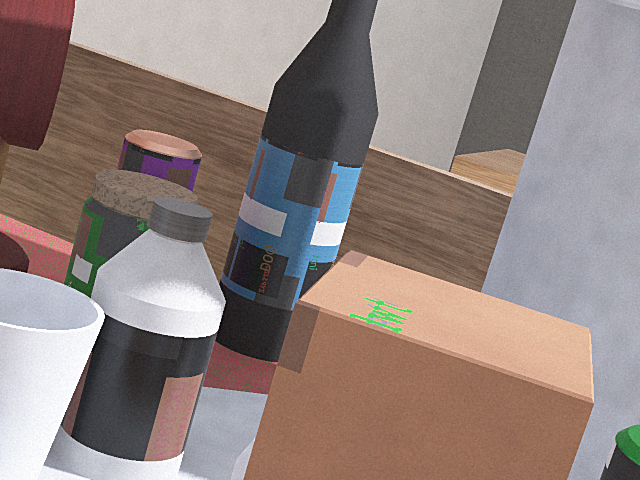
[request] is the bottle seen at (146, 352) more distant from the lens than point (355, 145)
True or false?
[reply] false
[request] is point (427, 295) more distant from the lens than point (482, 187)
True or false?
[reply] false
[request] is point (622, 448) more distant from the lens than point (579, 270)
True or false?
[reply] false
